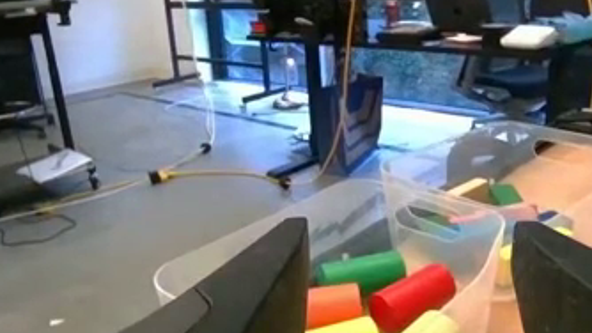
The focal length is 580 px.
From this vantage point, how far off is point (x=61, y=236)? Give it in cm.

About 261.2 cm

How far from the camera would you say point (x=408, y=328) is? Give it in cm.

About 35.2 cm

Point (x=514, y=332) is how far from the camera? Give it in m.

About 0.384 m

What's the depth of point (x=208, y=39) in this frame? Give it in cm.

About 495.8 cm

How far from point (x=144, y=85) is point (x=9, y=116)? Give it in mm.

About 2168 mm

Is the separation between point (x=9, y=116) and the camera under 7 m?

Yes

